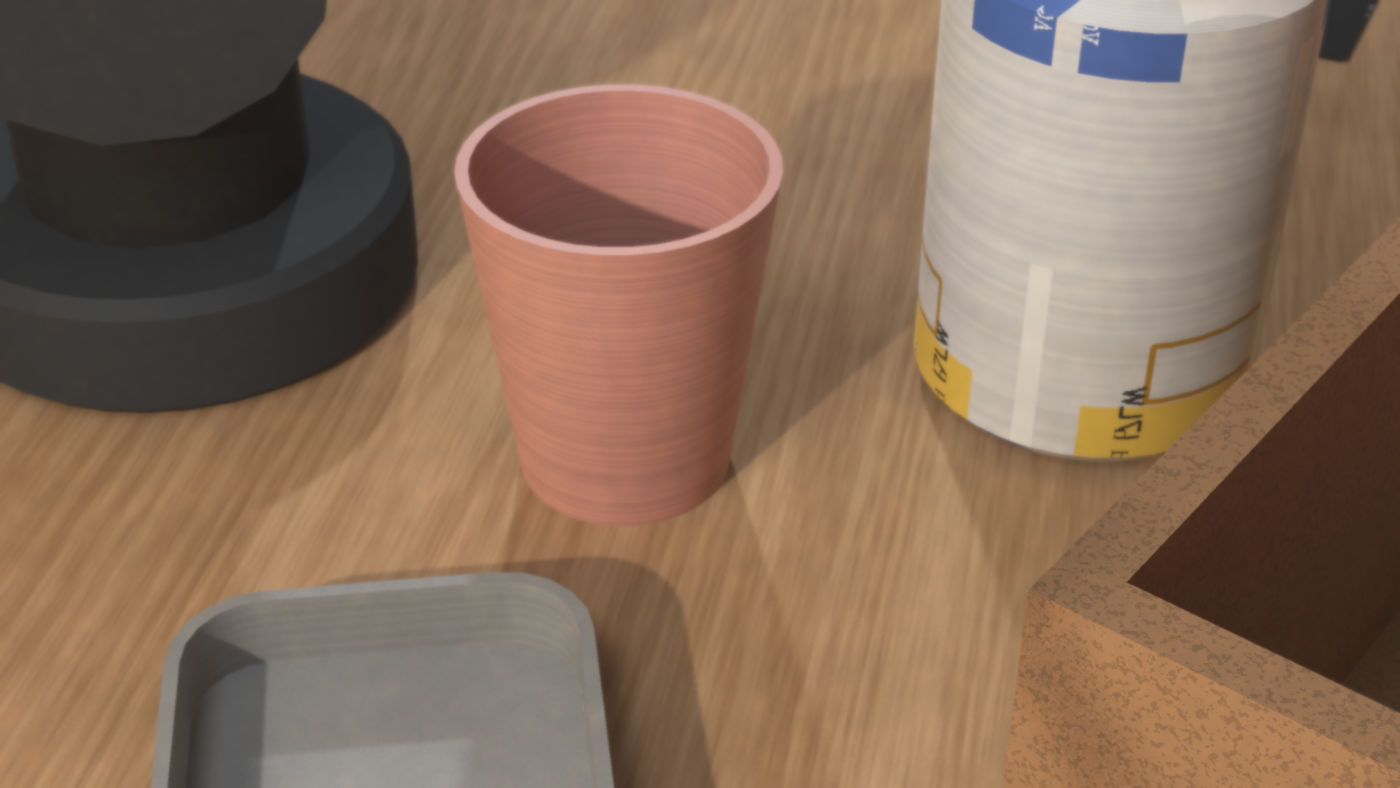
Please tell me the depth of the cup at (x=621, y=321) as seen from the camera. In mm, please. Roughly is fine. 463 mm
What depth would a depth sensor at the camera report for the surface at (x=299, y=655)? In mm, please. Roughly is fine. 469 mm
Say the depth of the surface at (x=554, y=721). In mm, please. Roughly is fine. 454 mm
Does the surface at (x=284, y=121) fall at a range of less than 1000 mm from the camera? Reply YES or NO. YES
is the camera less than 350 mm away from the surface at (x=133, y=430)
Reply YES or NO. NO
